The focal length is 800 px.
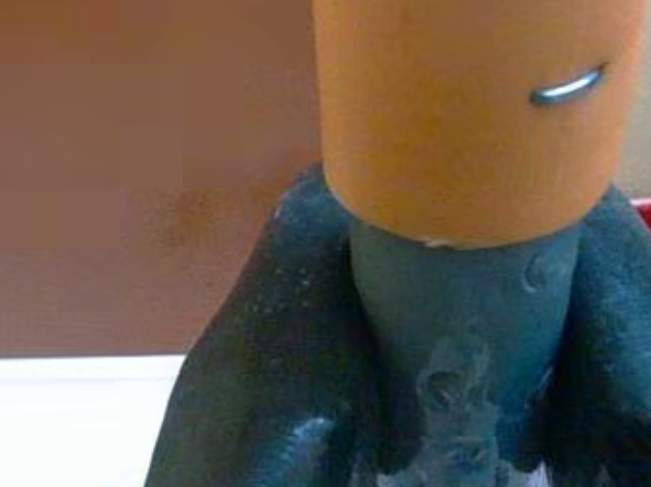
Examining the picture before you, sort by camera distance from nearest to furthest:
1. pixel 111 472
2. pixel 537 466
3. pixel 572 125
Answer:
pixel 572 125, pixel 537 466, pixel 111 472

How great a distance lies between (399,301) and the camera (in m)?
0.07

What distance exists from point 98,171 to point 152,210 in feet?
0.25

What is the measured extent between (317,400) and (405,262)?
0.01 m

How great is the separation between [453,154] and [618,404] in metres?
0.02

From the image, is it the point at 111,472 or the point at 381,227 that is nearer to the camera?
the point at 381,227

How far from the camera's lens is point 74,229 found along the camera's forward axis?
949mm

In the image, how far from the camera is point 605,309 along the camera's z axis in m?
0.07

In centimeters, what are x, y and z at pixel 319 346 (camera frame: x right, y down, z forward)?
(0.0, 0.8, 6.4)

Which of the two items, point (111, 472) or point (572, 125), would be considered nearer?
point (572, 125)

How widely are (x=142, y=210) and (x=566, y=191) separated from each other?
0.90m

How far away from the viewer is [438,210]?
0.193ft

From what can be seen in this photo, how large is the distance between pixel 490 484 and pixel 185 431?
34 millimetres

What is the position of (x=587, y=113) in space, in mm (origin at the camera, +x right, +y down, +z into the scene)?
(19, -9, 56)

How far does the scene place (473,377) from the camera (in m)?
0.07

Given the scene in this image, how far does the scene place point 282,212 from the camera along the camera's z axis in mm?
75

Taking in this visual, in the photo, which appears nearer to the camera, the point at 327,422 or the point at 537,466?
the point at 327,422

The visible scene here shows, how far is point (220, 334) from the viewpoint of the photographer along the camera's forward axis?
67 millimetres

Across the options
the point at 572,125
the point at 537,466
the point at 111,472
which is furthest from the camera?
the point at 111,472

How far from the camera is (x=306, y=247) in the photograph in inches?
2.77

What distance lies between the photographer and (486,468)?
0.08 m

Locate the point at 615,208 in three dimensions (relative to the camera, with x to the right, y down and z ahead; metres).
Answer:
(0.027, -0.003, 0.071)
